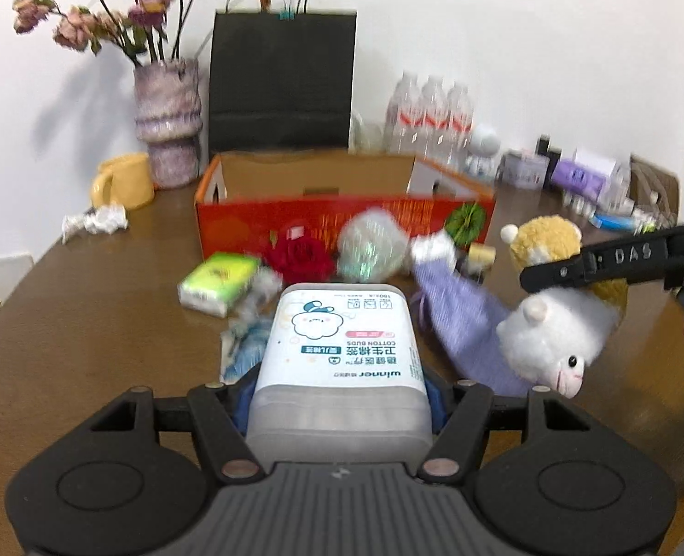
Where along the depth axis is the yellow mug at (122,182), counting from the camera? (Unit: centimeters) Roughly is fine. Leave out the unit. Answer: 46
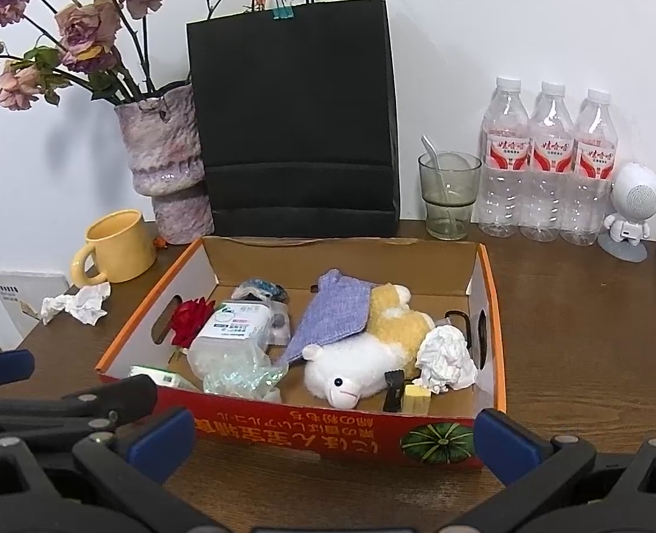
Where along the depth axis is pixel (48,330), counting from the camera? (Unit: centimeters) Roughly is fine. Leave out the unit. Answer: 52
